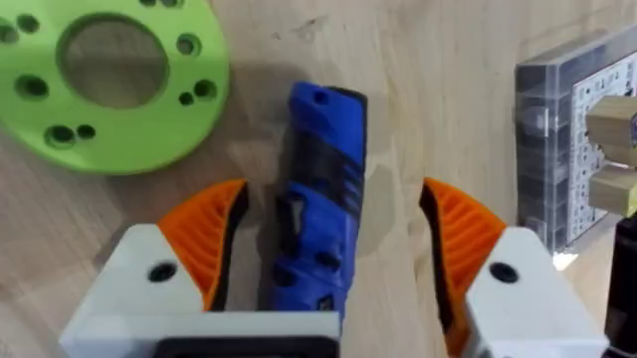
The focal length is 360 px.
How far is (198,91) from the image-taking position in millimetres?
165

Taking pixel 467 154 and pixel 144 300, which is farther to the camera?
pixel 467 154

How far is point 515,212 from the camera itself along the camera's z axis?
34.2 centimetres

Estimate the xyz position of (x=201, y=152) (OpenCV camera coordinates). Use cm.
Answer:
(-6.2, -1.1, 18.6)

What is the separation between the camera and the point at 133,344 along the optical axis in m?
0.112

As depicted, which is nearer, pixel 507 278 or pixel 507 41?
pixel 507 278

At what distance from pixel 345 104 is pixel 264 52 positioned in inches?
2.13

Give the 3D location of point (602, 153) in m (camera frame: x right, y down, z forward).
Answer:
(0.244, -0.018, 0.317)

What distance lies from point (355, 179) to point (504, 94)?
6.79 inches

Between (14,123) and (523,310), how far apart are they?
190 mm

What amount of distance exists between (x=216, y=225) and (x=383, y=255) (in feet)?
0.474

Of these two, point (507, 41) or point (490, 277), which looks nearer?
point (490, 277)

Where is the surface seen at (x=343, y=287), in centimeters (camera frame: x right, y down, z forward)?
(1.2, 6.4, 20.4)

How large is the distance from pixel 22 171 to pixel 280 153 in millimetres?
116

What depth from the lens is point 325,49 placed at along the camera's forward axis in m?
0.205

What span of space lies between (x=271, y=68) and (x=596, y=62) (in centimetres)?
25.3

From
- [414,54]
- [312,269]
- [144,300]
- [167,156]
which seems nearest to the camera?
[144,300]

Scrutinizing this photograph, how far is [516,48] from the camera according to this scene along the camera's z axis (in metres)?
0.281

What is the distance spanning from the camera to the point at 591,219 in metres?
0.347

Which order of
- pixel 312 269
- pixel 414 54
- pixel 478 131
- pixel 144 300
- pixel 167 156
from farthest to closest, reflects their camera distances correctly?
pixel 478 131 > pixel 414 54 > pixel 312 269 > pixel 167 156 > pixel 144 300

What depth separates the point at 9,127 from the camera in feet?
0.429

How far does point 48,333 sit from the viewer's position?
17.4 cm

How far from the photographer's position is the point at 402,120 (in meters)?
0.245
